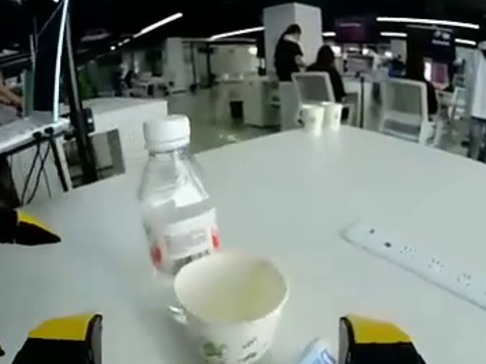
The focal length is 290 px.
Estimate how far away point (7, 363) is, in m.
0.182
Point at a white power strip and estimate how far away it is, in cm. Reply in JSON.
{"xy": [442, 270], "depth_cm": 25.5}
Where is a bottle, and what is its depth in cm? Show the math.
Pixel: (174, 222)
Edge pixels: (140, 202), (202, 187)
Span in pixels = √((202 − 140)² + (202 − 187)²) = 64 px
Physical span ≈ 4.7 cm
Depth = focal length × physical span ÷ span in pixels = 290 × 4.7 ÷ 64 = 21.3 cm
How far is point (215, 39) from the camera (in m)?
4.949
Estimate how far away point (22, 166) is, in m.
1.537
